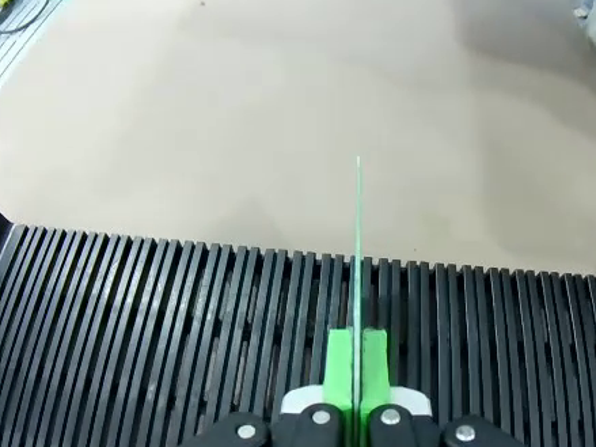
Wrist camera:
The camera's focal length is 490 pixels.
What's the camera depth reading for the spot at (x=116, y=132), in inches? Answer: ~14.3 in
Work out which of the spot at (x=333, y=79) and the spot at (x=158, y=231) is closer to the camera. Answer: the spot at (x=158, y=231)
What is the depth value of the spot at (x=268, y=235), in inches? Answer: ~12.0 in
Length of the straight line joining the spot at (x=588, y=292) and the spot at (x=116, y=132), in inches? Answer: ~13.9 in
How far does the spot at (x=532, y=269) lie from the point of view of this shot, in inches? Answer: ~11.1 in
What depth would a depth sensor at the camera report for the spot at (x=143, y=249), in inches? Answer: ~10.8 in
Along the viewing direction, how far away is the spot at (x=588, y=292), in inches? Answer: ~9.9 in
